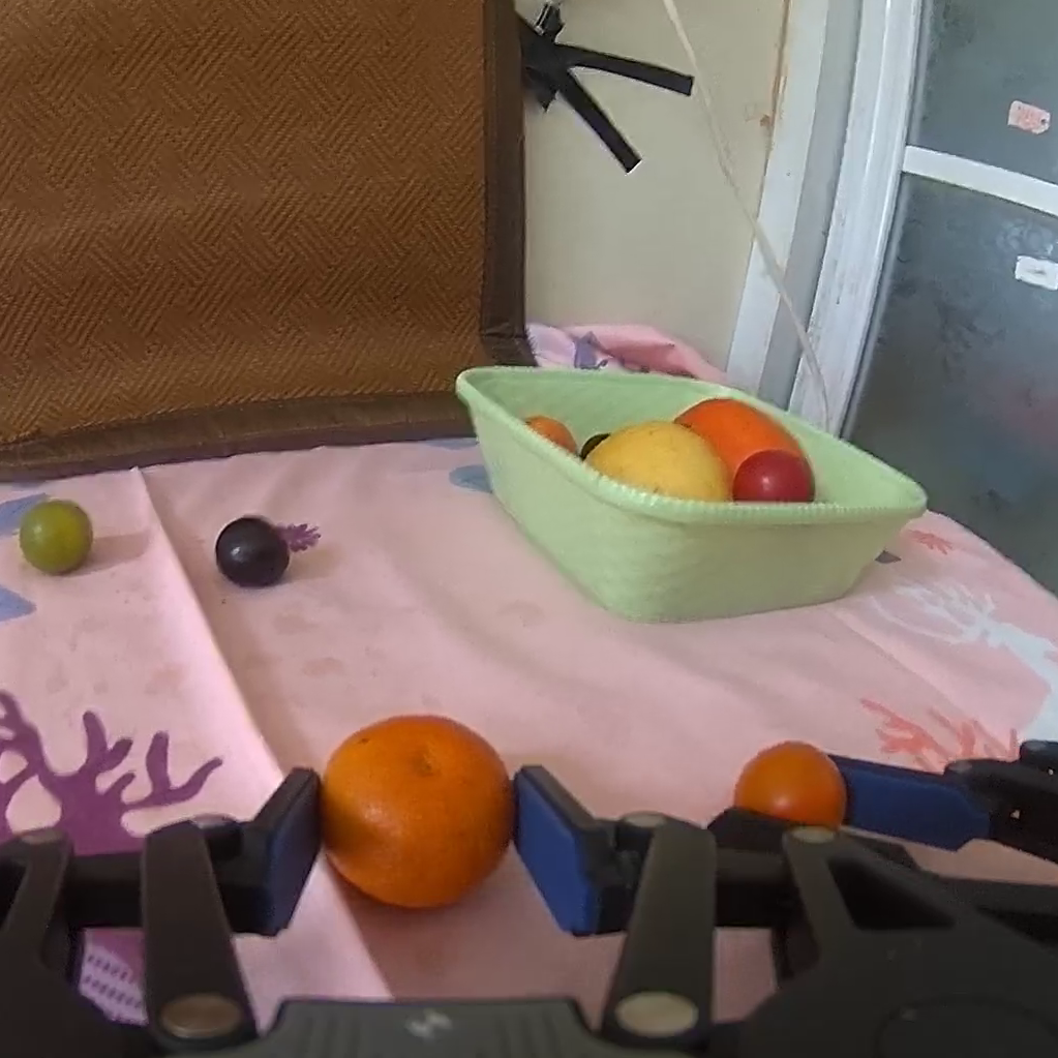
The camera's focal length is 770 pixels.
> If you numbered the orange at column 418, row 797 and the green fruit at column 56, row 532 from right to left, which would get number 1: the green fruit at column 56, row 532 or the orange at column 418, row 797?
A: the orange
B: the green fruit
A: the orange
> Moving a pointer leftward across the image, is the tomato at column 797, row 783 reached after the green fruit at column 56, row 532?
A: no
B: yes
A: no
